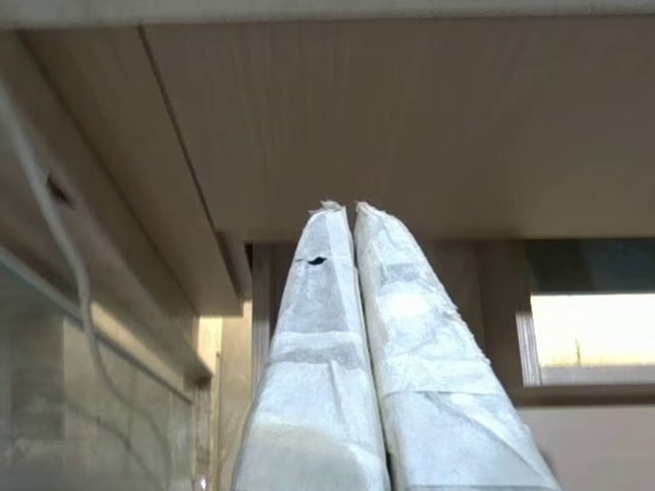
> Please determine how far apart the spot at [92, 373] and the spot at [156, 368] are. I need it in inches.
7.8 in
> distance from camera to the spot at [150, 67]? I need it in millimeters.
327 mm
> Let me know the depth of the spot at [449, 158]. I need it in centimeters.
43.5 cm
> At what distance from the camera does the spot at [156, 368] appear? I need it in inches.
26.4 in
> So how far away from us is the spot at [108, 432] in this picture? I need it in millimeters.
519 mm
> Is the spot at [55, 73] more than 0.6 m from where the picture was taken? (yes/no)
no
